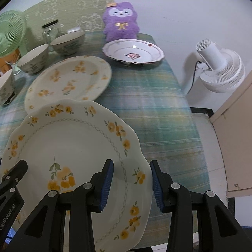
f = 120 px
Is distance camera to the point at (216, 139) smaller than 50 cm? No
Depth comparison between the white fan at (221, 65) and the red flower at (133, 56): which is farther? The white fan
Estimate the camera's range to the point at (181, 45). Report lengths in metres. 0.503 m
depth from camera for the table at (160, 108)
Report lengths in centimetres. 22.8 cm
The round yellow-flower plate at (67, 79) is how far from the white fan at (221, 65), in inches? 24.8 in
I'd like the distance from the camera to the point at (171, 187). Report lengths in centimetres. 7.1 cm
